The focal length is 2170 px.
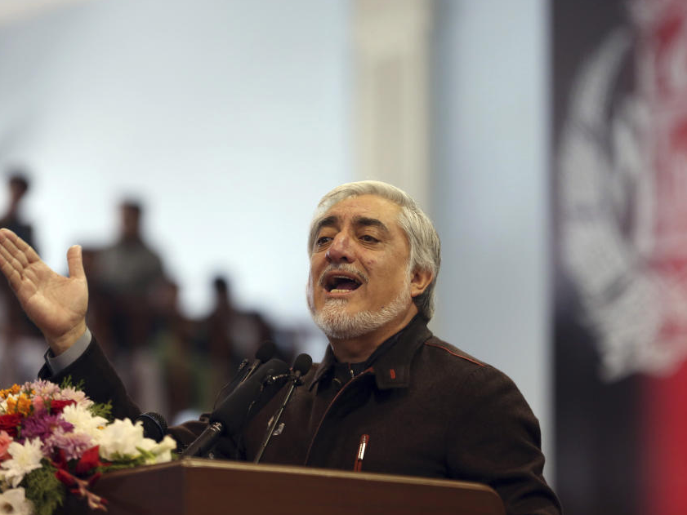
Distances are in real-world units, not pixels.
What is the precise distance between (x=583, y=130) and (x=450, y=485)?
10.0m

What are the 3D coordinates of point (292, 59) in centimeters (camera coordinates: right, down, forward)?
(-41, -163, 1777)

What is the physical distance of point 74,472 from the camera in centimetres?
397

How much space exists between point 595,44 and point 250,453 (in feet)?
28.2

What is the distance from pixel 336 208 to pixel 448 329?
9291 mm

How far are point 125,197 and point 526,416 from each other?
43.2ft

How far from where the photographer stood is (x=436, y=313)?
1527 cm

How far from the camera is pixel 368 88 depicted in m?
15.9

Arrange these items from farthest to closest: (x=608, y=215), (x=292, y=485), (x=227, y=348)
(x=227, y=348)
(x=608, y=215)
(x=292, y=485)

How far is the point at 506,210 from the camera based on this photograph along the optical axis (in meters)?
15.0

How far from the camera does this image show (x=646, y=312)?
12.9 metres

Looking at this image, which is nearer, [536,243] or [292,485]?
[292,485]

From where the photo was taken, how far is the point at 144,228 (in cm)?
1736

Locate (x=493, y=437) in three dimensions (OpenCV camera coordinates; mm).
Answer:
(342, 411, 4941)

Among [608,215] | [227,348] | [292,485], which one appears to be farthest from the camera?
[227,348]

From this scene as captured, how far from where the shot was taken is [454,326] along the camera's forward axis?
15.2 metres

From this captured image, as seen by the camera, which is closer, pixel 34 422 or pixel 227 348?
pixel 34 422

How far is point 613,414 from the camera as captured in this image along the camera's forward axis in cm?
1303

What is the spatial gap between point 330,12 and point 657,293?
5.29 meters

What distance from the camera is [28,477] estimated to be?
13.1 feet

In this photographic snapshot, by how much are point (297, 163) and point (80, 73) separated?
3.18 m

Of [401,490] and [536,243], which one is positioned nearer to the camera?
[401,490]

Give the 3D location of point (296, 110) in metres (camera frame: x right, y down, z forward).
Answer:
(-0.38, -1.19, 17.58)
